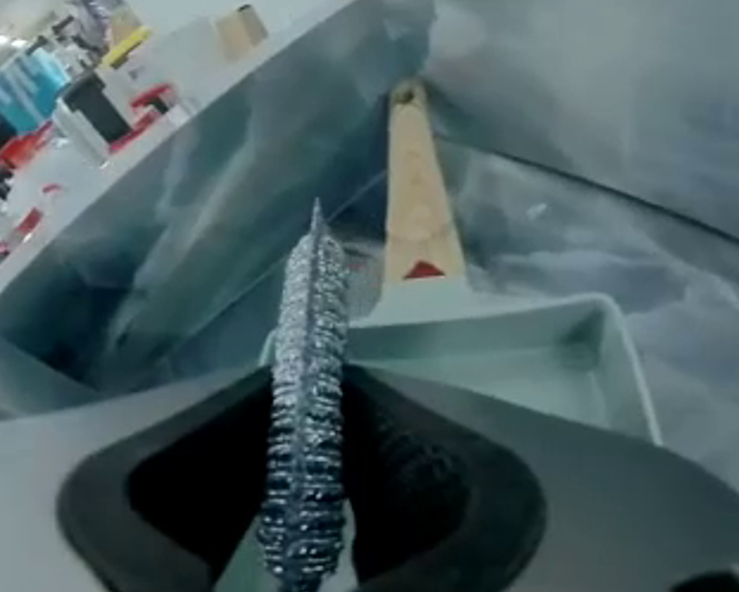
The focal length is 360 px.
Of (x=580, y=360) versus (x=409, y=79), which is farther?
(x=409, y=79)

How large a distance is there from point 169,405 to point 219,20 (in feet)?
3.15

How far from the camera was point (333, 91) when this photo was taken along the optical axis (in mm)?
213

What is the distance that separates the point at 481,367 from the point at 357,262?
0.11m

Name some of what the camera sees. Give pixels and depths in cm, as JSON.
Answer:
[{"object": "pan", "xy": [573, 341], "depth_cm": 16.4}, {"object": "scrubber", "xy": [314, 303], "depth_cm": 10.0}]

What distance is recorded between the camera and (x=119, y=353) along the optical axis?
219 millimetres

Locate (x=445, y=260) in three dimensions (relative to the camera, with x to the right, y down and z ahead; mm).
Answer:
(36, -16, 172)

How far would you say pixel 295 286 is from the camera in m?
0.10

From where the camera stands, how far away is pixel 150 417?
0.229 feet

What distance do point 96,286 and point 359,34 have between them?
240 mm

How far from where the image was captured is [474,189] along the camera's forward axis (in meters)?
0.24

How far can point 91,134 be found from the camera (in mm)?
776

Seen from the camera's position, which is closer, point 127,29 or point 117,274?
point 117,274

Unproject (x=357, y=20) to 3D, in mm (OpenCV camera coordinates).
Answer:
(-3, -181, 192)

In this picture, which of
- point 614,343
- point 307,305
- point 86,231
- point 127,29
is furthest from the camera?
point 127,29

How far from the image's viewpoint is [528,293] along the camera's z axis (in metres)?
0.20

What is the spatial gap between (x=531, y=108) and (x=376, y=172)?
0.13 meters

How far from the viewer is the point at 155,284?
209mm
